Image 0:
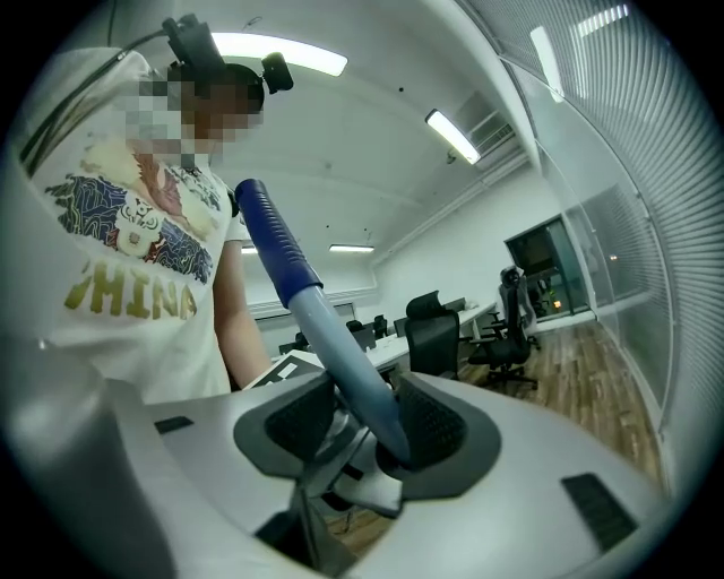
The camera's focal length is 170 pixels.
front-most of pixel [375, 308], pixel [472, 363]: Pixel [472, 363].
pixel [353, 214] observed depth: 3.7 meters.
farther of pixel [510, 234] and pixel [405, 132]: Pixel [510, 234].
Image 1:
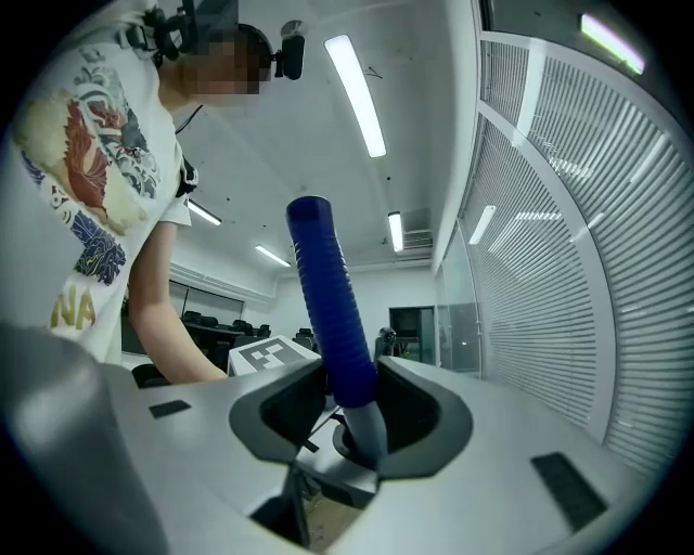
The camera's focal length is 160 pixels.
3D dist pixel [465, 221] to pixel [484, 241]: 0.5 meters.
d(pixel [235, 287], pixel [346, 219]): 3.5 meters.
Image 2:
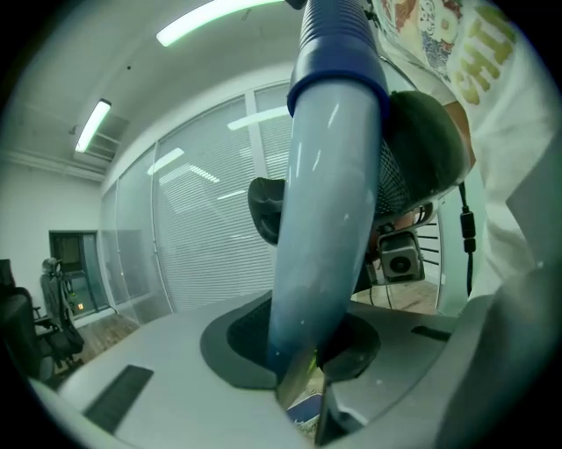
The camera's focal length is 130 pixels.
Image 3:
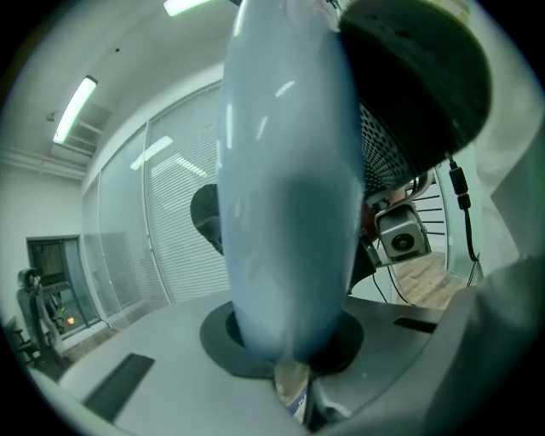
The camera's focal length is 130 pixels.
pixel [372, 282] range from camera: 0.7 meters.
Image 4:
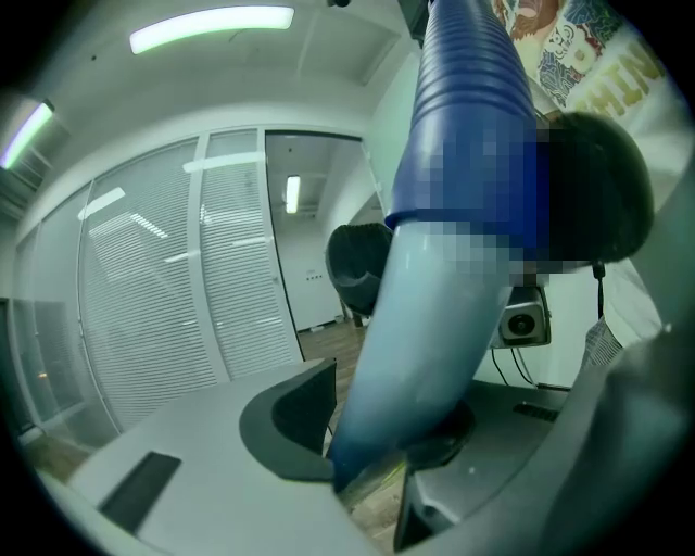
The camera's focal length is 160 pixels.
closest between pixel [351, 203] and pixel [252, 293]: Pixel [252, 293].
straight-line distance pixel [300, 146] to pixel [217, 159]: 2.0 meters.
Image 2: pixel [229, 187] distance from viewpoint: 0.9 meters.
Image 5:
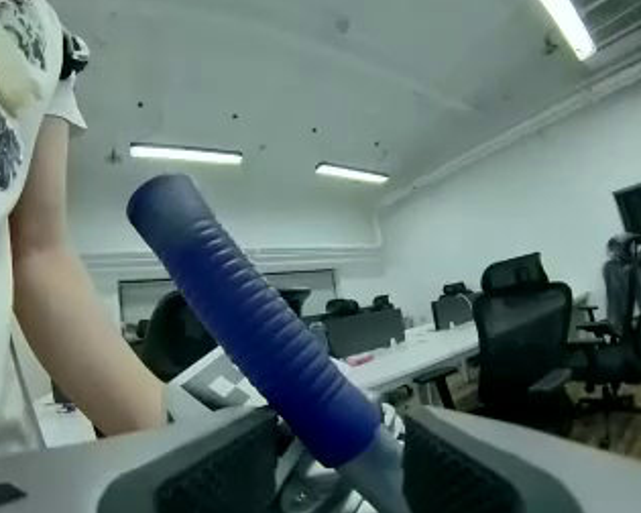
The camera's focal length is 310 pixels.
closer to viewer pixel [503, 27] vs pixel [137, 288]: Pixel [503, 27].
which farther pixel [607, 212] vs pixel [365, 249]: Pixel [365, 249].
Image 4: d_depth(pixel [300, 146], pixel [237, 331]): 1.5 meters.
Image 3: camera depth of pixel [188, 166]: 0.8 meters.
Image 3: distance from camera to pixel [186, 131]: 0.8 meters.
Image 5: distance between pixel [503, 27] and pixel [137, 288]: 5.6 meters.
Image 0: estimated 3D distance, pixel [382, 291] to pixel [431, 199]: 3.0 meters.
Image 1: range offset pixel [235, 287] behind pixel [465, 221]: 2.5 meters.
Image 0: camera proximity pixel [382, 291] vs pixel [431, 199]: Pixel [431, 199].
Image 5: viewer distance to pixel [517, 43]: 2.7 meters.
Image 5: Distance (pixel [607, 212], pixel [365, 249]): 3.7 meters.
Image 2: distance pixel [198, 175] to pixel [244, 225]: 0.6 meters.
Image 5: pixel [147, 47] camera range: 2.3 meters.
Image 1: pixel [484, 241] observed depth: 1.1 meters.
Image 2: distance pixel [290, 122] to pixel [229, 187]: 0.7 meters.
